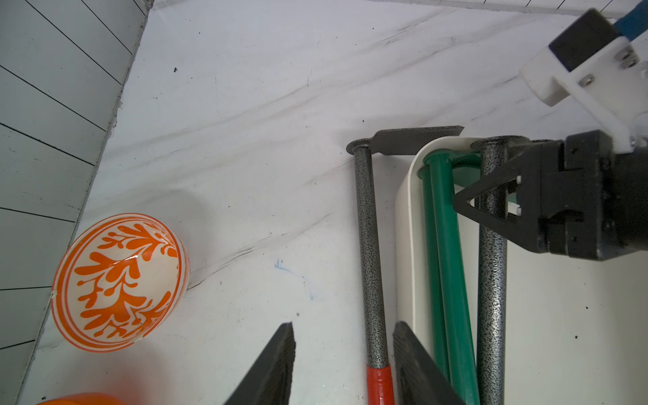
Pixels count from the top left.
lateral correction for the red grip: right by 4.6 centimeters
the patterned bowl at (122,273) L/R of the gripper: left
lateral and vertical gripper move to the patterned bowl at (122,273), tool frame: left by 22.3 centimeters, down by 8.3 centimeters
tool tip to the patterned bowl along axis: 12.1 centimeters
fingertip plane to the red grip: 6.7 centimeters
